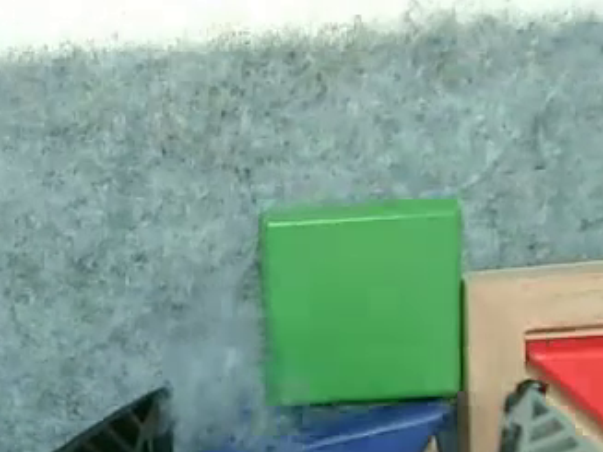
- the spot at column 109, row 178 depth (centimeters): 15.3
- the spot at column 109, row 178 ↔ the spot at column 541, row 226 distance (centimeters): 8.0
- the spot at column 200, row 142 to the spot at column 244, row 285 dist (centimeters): 2.8
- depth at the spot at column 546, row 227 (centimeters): 15.8
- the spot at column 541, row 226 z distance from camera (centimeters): 15.8
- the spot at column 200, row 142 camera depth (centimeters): 15.3
